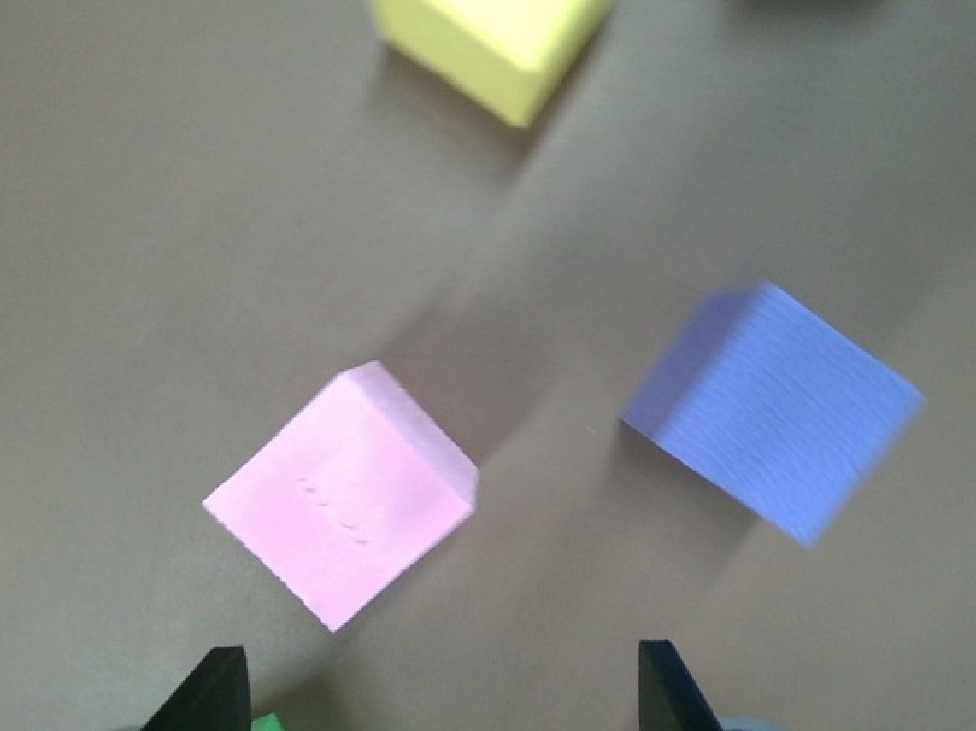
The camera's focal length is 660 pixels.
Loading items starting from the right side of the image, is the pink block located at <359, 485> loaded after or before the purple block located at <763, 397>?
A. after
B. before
A

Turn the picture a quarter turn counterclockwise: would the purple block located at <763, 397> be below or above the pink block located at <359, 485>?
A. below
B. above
B

